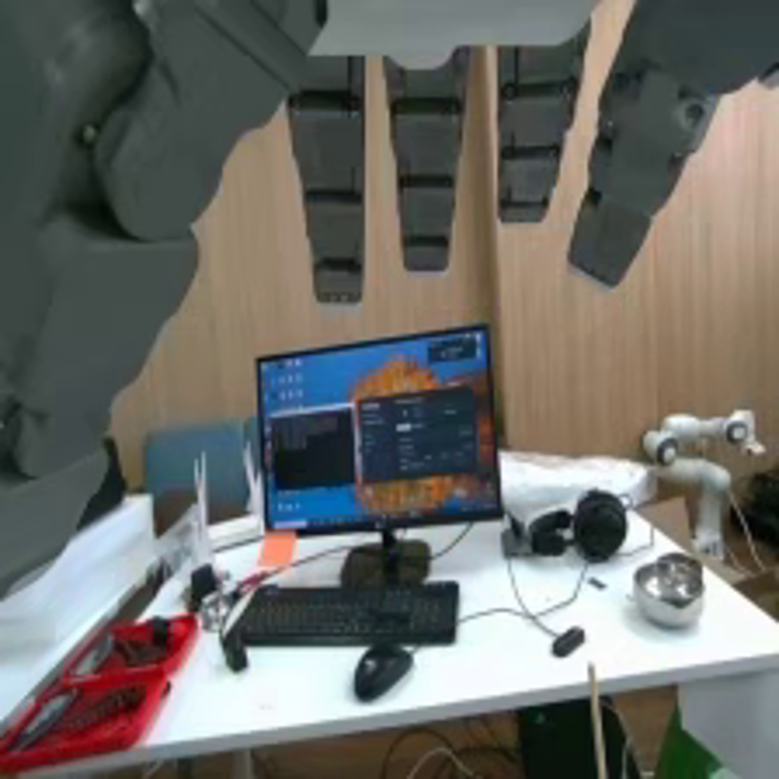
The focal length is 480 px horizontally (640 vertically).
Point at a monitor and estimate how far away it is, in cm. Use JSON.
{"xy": [377, 432], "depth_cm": 108.8}
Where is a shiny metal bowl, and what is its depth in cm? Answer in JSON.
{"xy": [669, 592], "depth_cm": 80.1}
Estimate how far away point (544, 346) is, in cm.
250.6
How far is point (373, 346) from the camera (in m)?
1.096
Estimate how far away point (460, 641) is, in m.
0.837
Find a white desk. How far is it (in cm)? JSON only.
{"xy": [519, 669], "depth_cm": 75.7}
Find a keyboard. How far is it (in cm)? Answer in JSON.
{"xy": [349, 613], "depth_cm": 93.0}
